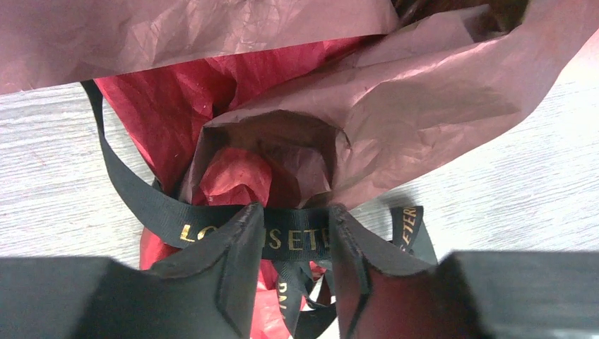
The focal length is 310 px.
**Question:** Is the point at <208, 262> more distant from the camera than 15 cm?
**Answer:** No.

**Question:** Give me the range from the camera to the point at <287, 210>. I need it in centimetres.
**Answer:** 13.2 cm.

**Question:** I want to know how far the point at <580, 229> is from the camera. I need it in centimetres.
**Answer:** 33.8 cm.

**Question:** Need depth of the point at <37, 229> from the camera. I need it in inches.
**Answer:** 7.3 in.

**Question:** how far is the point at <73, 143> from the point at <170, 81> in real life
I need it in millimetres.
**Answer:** 80 mm.

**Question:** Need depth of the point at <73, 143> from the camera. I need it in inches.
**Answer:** 6.9 in.

